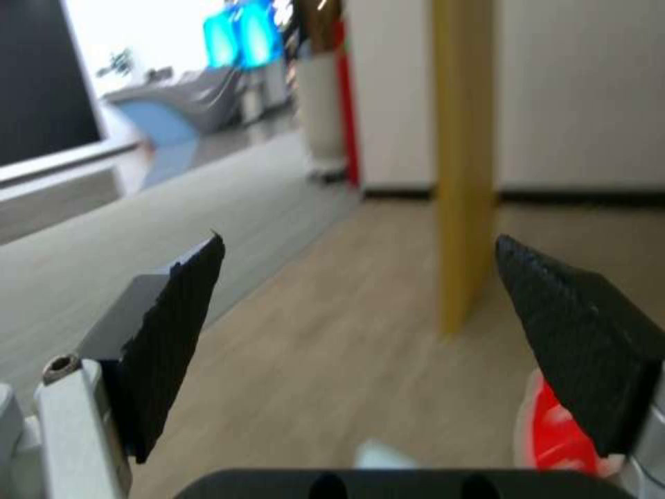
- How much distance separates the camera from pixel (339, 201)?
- 1370 millimeters
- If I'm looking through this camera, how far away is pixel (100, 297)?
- 1048 millimeters
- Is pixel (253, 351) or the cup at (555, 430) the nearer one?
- the cup at (555, 430)
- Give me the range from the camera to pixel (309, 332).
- 732 millimeters
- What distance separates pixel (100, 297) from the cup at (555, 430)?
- 1187 millimeters
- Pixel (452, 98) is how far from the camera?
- 543 millimeters
